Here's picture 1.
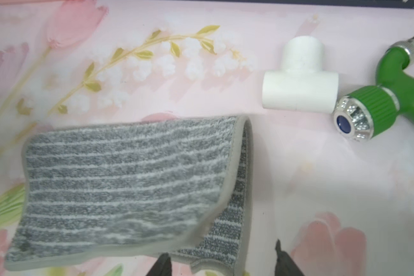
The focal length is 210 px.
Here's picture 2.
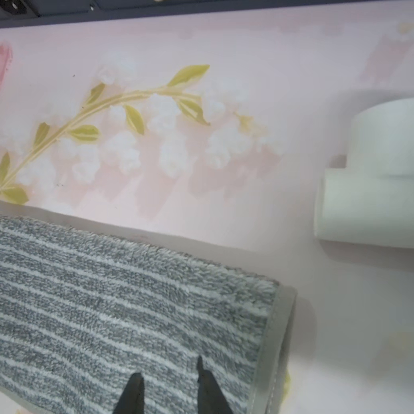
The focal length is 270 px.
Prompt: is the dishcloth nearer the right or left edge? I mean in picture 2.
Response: left

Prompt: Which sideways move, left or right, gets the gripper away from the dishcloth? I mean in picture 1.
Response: right

